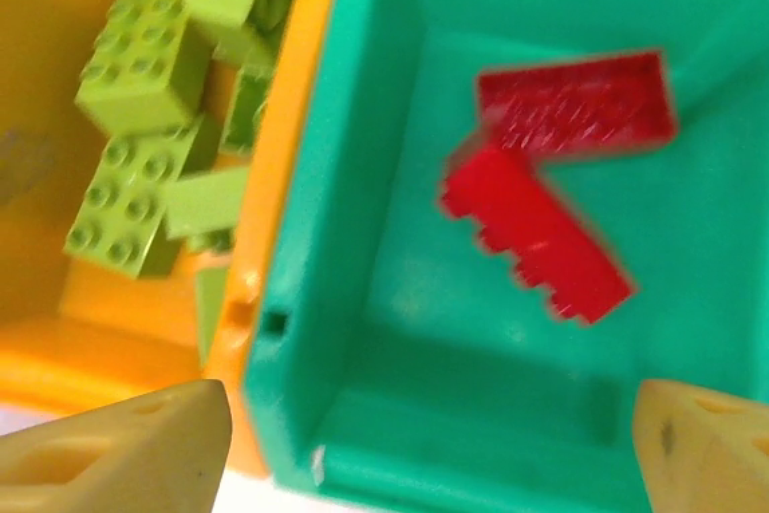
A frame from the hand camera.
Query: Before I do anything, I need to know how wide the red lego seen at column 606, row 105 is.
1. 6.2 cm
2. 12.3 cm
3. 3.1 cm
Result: 3
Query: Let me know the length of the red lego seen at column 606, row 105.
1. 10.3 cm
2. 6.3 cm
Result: 2
